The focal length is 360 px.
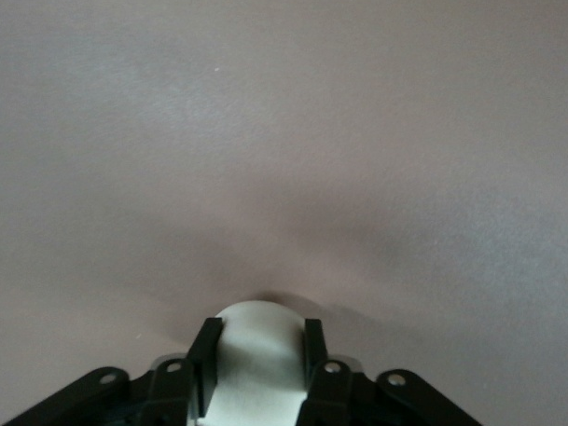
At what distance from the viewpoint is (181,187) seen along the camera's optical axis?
17.9 centimetres

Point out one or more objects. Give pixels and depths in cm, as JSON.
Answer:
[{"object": "bun", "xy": [256, 361], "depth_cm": 13.9}]

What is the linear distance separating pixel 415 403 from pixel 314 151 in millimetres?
114

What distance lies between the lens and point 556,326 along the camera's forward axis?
179mm

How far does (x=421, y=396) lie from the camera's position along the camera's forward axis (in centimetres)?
10.1

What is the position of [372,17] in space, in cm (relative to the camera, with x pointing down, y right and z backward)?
(-9.0, 4.1, -16.5)

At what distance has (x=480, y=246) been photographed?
176 mm

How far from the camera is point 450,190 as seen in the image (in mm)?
173

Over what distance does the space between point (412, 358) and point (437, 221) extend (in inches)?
2.83

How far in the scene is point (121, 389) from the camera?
4.18 inches

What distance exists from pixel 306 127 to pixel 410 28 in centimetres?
6.5

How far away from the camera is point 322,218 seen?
17.8 cm

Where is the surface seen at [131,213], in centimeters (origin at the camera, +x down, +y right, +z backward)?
(0.0, -7.7, -18.2)

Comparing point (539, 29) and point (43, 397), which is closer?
point (539, 29)

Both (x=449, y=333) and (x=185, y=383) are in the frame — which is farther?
(x=449, y=333)

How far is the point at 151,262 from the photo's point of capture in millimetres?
184

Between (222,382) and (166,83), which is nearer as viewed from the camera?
(222,382)

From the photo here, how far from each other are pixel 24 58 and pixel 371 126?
0.559ft
